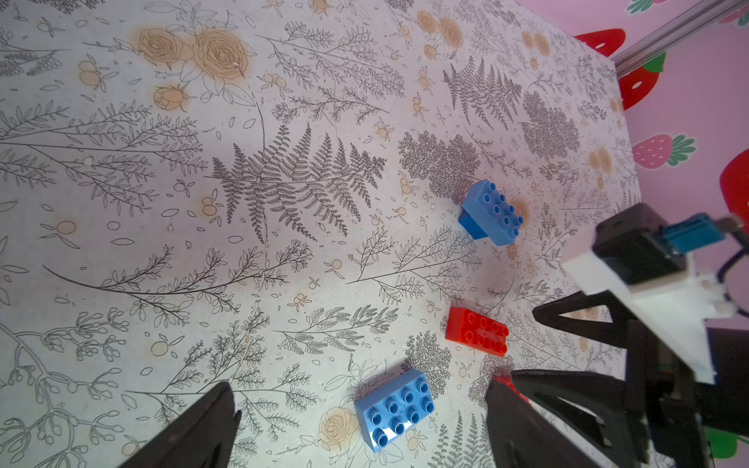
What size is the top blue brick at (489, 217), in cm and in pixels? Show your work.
True span ~ 6.9 cm
Opposite edges: (468, 192), (511, 243)
Span in the image = sqrt((511 - 468)**2 + (243 - 192)**2) = 67 px
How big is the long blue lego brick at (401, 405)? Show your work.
True span ~ 6.4 cm
Opposite edges: (361, 430), (429, 389)
Span in the image = sqrt((429 - 361)**2 + (430 - 389)**2) = 79 px
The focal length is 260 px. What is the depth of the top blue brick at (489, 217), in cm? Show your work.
Distance from the camera = focal length * true span / span in the image = 260 * 6.9 / 67 = 26.8 cm
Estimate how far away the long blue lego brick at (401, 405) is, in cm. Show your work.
Distance from the camera = focal length * true span / span in the image = 260 * 6.4 / 79 = 21.1 cm
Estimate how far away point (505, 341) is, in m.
0.277
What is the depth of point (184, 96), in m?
0.200
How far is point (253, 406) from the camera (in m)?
0.187
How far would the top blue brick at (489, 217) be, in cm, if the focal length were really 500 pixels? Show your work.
Distance from the camera = focal length * true span / span in the image = 500 * 6.9 / 67 = 51.5 cm
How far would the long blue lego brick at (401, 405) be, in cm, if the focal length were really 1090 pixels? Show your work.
Distance from the camera = focal length * true span / span in the image = 1090 * 6.4 / 79 = 88.3 cm
